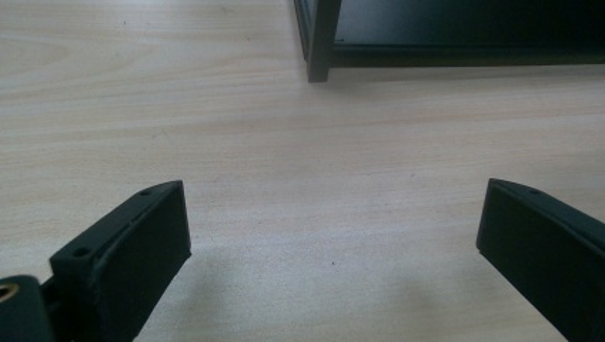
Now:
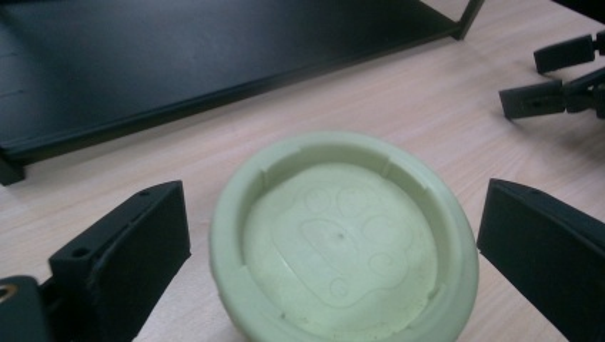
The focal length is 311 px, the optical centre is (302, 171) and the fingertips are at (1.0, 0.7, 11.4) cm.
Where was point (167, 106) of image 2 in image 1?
[482, 46]
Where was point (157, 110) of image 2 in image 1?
[471, 48]
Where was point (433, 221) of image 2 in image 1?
out of view
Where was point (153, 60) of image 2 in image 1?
out of view
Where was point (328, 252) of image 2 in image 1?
out of view
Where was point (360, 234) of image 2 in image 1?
out of view
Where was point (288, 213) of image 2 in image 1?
out of view
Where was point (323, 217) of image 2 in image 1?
out of view
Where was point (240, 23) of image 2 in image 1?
out of view
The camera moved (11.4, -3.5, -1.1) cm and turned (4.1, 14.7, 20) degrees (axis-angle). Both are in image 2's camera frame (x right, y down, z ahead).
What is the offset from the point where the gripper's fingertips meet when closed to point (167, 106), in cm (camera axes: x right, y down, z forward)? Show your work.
Match in image 1: (482, 46)
Lens distortion: small
Corrected for the turn = (482, 46) rotated by (-4.1, -14.7, -20) degrees = (343, 46)
Disparity in x = 343 - 167 = 176 px
Pixels from centre = 343 - 302 = 41 px
Depth = (focal length * move right - pixels from centre * move ahead) / disparity = (311 * 11.4 - 41 * (-1.1)) / 176 = (3545.4 - (-45.1)) / 176 = 3590.5 / 176 = 20.4 cm
Right of the camera = (x - centre x) * depth / focal length = (167 - 302) * 20.4 / 311 = -8.9 cm
Down from the camera = (y - centre y) * depth / focal length = (106 - 171) * 20.4 / 311 = -4.3 cm
From the fingertips = (right, down, depth) - fingertips = (-8.9, -4.3, 20.4) - (1.0, 0.7, 11.4) = (-9.9, -5.0, 9.0) cm
Would closing now pinch that exact spot? no
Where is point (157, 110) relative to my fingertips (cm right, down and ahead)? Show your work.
Match in image 1: (471, 48)
Lens distortion: small
Corrected for the turn = (471, 48) rotated by (-4.1, -14.7, -20) degrees = (335, 50)
Disparity in x = 335 - 157 = 178 px
Pixels from centre = 335 - 302 = 33 px
Depth = (focal length * move right - pixels from centre * move ahead) / disparity = (311 * 11.4 - 33 * (-1.1)) / 178 = (3545.4 - (-36.3)) / 178 = 3581.7 / 178 = 20.1 cm
Right of the camera = (x - centre x) * depth / focal length = (157 - 302) * 20.1 / 311 = -9.4 cm
Down from the camera = (y - centre y) * depth / focal length = (110 - 171) * 20.1 / 311 = -3.9 cm
From the fingertips = (right, down, depth) - fingertips = (-9.4, -3.9, 20.1) - (1.0, 0.7, 11.4) = (-10.4, -4.6, 8.7) cm
Would closing now pinch that exact spot? no
